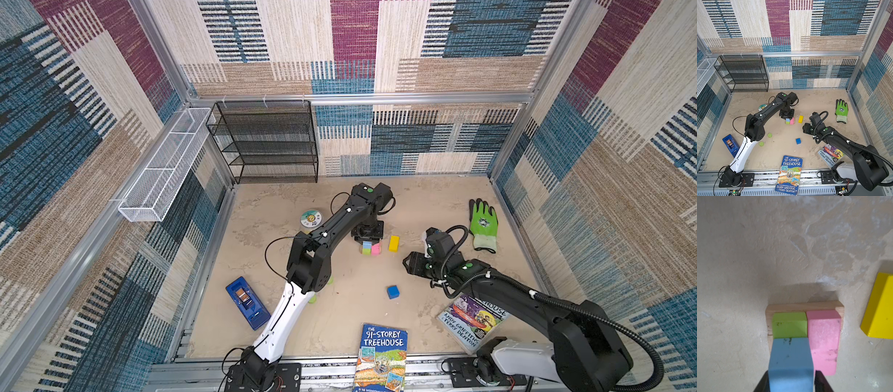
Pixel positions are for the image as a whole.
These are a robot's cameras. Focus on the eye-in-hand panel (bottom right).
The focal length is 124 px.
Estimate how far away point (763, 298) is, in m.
0.127
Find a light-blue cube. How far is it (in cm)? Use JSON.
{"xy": [790, 367], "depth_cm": 8.2}
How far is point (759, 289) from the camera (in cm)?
12.4
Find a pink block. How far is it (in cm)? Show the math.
Position in the image: (824, 342)
Endpoints: (823, 310), (828, 375)
Size in the image = √((828 − 823)² + (375 − 310)²) = 65 px
Physical size ≈ 6.2 cm
Distance = focal length × physical size ÷ size in the image = 124 × 6.2 ÷ 65 = 11.8 cm
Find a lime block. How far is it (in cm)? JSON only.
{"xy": [789, 324], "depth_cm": 10.3}
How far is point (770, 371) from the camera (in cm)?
8.1
